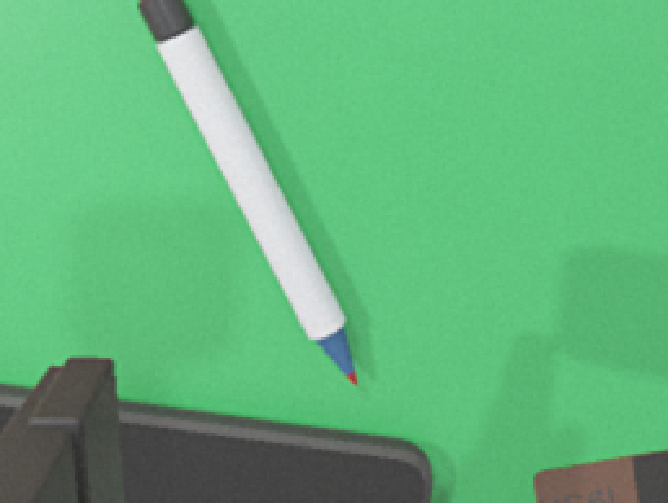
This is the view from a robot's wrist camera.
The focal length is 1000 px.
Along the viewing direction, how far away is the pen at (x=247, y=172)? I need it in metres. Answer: 0.215m
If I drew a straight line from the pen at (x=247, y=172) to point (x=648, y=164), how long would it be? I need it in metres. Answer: 0.090m
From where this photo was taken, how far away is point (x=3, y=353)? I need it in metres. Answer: 0.243m
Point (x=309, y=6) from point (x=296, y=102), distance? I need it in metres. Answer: 0.021m
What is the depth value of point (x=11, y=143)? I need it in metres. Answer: 0.224m
